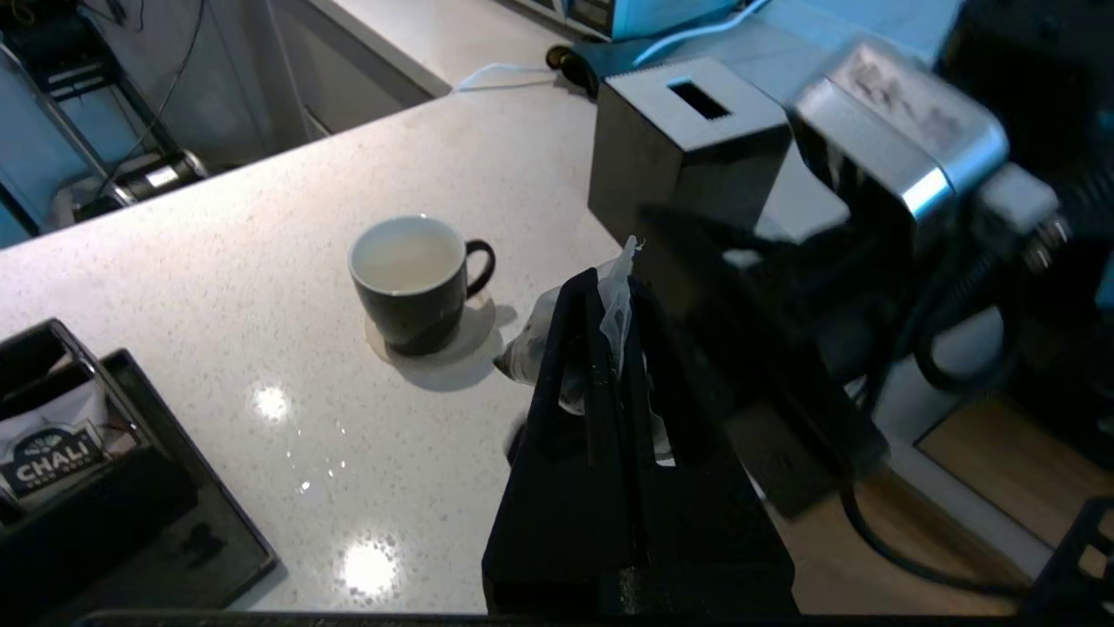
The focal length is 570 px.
A grasp on the cup requires a jaw opening of about 0.098 m.
In this image, the depth of the cup is roughly 0.450 m.
